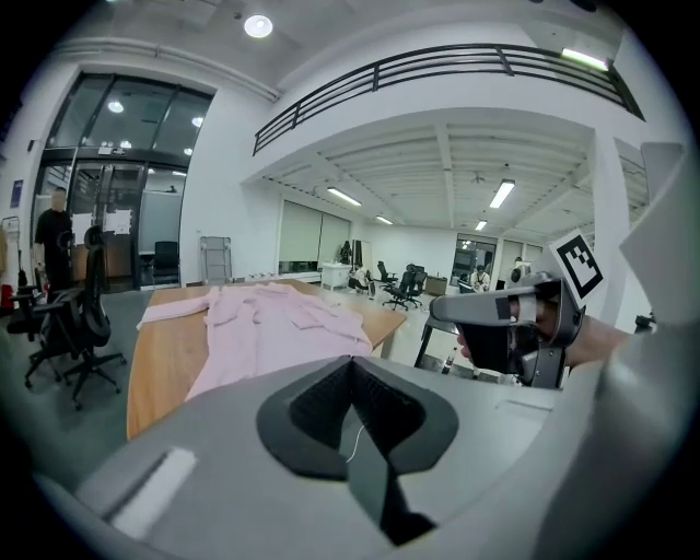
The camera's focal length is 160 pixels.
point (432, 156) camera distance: 1904 millimeters.
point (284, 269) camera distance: 4764 millimeters.
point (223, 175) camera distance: 2720 millimeters.
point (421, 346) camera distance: 1252 millimeters.
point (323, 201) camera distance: 5219 millimeters.
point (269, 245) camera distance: 4041 millimeters.
